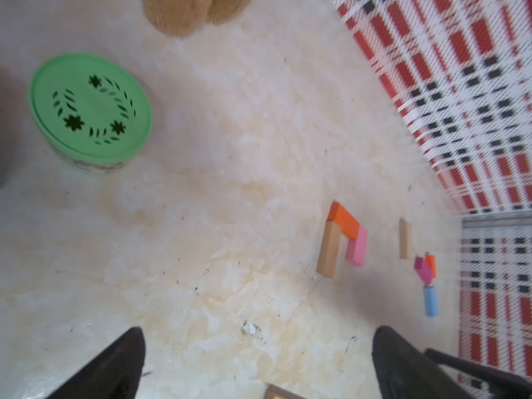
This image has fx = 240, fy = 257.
depth from camera for the orange block at x=339, y=215
Answer in centimetres. Roughly 36.3 centimeters.
How far left or right should I steer the arm to line up with the orange block at x=339, y=215, in centimetres? 12.6 centimeters to the right, more or less.
